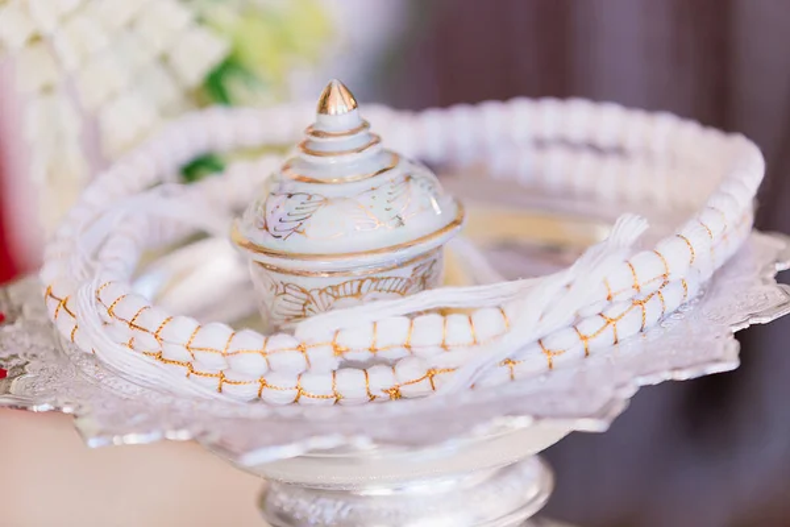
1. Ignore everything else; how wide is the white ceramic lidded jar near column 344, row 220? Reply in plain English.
My estimate is 2.2 in.
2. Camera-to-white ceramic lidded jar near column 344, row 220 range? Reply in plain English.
I'd estimate 16.6 in.
